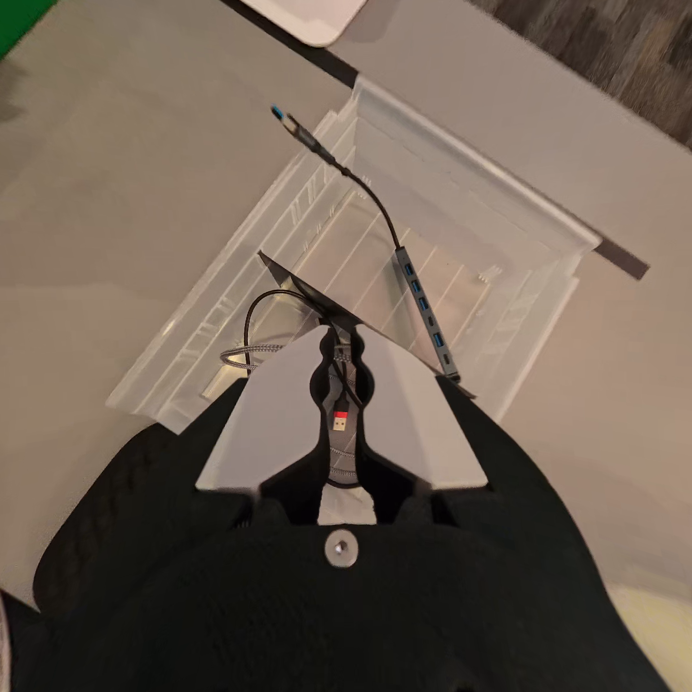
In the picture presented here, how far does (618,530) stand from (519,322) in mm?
263

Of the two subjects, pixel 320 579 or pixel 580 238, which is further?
pixel 580 238

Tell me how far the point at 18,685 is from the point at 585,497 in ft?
2.279

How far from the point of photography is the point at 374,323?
0.295 metres

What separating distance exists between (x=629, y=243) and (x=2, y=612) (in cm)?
82.9

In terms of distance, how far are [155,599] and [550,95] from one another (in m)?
0.516

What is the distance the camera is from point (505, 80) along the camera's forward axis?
334 mm

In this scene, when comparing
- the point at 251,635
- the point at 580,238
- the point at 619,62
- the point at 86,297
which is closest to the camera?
the point at 251,635

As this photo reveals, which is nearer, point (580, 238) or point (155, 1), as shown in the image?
point (580, 238)

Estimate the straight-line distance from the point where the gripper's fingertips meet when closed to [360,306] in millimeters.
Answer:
154

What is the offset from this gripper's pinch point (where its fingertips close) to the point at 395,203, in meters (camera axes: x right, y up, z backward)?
(0.051, 0.137, -0.146)

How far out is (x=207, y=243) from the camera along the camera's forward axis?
0.289m

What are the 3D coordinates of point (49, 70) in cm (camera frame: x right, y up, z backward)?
(-29.7, 27.6, -29.1)

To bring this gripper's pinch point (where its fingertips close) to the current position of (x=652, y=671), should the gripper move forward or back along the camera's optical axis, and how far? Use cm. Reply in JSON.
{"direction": "back", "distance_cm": 10.4}

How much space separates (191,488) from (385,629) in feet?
0.152

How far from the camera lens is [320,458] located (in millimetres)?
72

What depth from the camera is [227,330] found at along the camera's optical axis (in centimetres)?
24.3

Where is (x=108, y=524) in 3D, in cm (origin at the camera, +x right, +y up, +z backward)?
(-19.8, -14.9, -24.2)

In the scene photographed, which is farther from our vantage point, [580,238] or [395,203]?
[395,203]

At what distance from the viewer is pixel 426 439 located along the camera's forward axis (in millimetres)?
75

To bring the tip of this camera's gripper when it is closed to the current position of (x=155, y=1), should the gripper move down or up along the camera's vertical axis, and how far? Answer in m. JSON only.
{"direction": "up", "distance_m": 0.357}

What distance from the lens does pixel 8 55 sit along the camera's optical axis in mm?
288

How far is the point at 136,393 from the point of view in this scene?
18.7 cm

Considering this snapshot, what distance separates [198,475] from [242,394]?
2.7 centimetres

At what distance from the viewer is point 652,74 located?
1.217m

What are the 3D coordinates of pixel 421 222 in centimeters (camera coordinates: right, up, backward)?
(7.6, 12.4, -29.4)

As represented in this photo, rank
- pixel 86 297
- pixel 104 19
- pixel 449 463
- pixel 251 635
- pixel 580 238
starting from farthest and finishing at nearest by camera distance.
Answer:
pixel 104 19, pixel 86 297, pixel 580 238, pixel 449 463, pixel 251 635
